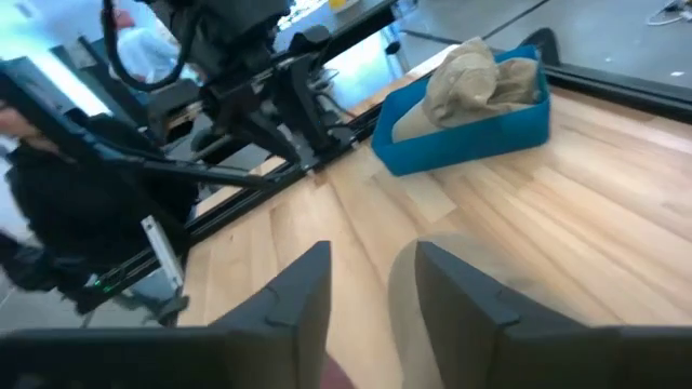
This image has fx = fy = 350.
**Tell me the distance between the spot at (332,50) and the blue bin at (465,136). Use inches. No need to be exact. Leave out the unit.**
23

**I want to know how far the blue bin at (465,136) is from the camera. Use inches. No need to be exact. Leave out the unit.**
19

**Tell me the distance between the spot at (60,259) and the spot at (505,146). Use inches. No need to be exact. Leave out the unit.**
33

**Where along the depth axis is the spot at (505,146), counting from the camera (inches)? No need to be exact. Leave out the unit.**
19

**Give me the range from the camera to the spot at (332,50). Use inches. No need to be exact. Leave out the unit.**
37

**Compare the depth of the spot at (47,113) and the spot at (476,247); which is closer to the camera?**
spot at (476,247)

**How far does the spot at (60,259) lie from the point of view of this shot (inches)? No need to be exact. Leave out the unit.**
27

